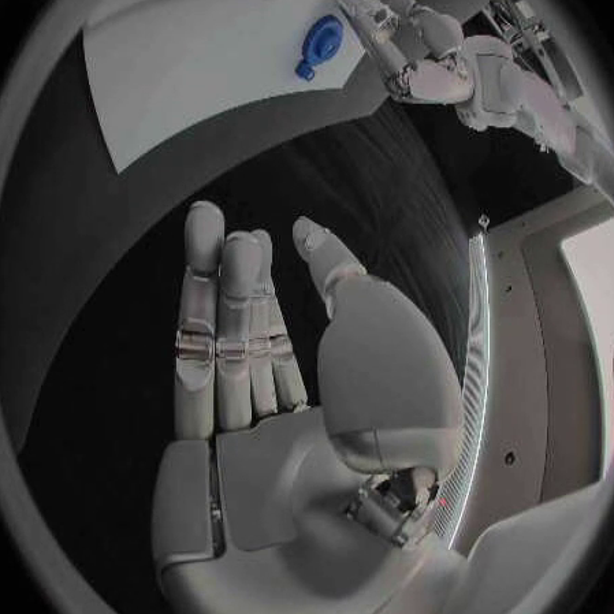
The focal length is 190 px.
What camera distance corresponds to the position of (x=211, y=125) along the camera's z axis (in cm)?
15.9

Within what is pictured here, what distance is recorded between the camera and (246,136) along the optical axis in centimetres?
23.1

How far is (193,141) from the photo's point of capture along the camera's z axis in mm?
158

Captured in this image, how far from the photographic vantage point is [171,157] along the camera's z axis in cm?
15.0

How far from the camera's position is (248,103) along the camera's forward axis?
17.2cm

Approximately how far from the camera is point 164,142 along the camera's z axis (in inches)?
4.94

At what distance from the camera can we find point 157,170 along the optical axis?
145mm
